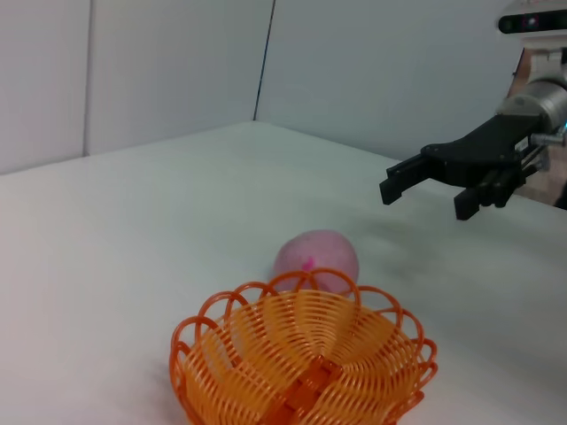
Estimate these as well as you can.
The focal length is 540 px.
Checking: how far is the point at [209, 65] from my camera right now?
29 inches

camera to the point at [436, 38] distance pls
30 inches

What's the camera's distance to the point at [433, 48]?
30 inches

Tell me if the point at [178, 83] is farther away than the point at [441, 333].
yep

